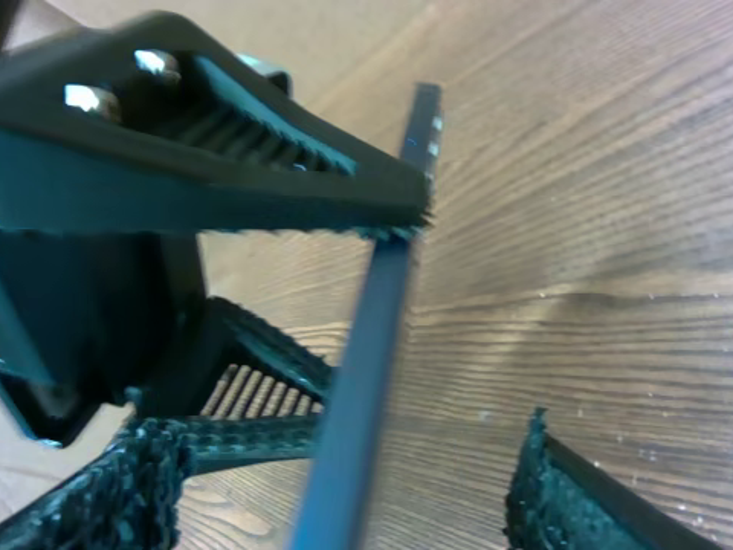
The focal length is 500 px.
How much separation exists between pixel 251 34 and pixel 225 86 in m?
0.624

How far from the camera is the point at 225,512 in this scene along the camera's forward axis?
439 mm

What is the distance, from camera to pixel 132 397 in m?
0.149

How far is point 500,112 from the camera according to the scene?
36.3 centimetres

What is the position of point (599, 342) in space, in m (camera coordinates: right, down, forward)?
(0.106, 0.031, 0.228)

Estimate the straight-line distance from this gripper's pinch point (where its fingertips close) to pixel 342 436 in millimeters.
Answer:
29

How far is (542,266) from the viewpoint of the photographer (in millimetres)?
272

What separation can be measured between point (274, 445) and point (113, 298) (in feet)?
0.195

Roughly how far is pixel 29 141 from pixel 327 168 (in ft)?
0.171

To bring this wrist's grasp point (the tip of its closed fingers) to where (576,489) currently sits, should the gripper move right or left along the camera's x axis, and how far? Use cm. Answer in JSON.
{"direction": "right", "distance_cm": 3.3}

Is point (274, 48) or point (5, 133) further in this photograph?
point (274, 48)

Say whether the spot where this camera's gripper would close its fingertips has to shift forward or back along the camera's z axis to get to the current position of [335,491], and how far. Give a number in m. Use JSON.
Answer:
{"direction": "back", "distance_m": 0.032}

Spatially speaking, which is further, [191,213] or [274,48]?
[274,48]

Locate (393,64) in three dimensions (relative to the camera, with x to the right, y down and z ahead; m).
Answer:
(0.030, -0.241, 0.567)

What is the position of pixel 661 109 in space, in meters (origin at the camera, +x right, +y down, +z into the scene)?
(0.151, -0.085, 0.255)

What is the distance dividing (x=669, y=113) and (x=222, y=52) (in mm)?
232

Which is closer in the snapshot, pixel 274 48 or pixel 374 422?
pixel 374 422

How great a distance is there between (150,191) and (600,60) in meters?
0.309

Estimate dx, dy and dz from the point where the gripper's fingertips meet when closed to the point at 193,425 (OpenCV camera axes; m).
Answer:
(-0.046, 0.008, 0.044)

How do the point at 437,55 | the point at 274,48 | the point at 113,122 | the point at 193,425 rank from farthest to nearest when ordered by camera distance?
the point at 274,48
the point at 437,55
the point at 193,425
the point at 113,122

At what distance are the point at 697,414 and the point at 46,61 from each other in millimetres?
225

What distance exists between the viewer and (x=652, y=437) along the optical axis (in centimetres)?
19.5

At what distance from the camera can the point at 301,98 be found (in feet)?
2.425

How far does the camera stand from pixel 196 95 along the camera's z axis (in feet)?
0.359

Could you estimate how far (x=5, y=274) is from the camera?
0.309 feet

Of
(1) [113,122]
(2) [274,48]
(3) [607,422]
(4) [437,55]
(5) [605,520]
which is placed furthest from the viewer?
(2) [274,48]

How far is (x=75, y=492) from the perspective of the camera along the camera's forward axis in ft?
0.216
